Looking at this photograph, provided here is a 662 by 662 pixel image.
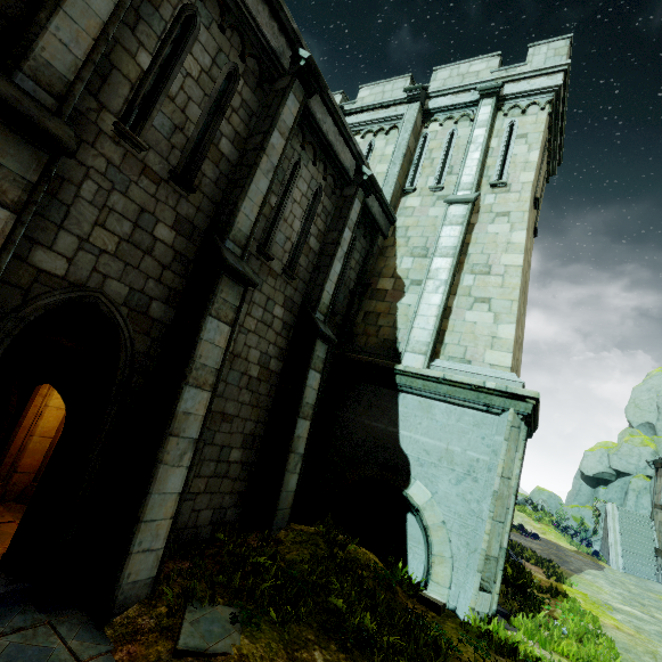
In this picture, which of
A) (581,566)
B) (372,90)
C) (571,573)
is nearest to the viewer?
(372,90)

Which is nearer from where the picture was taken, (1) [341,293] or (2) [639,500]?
(1) [341,293]

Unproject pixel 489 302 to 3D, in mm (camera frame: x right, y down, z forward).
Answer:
(4272, -773, 9855)

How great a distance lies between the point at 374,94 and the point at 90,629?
1787 centimetres

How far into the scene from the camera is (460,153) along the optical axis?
12.4m

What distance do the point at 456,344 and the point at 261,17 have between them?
8265 millimetres

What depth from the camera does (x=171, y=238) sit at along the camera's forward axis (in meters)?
5.99

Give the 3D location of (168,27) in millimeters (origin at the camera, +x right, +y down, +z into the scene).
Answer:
(-2470, -4597, 5506)

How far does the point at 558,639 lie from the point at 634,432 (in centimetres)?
3612

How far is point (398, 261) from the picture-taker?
38.6 feet

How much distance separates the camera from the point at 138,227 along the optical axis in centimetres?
549

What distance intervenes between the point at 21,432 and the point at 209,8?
823cm

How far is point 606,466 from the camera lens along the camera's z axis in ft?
113

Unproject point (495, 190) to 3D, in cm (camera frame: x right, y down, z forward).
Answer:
(506, -433, 1127)

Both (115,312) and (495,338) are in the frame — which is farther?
(495,338)

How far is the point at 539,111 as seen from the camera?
1153cm

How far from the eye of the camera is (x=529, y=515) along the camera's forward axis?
3100 centimetres

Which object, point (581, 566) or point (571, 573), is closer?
point (571, 573)

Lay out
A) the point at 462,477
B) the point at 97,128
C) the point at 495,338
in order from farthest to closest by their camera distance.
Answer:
the point at 495,338 > the point at 462,477 > the point at 97,128

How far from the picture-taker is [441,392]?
906 cm

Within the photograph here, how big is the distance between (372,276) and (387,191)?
10.1 feet

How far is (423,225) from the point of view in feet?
39.2

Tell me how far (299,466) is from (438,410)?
12.1ft
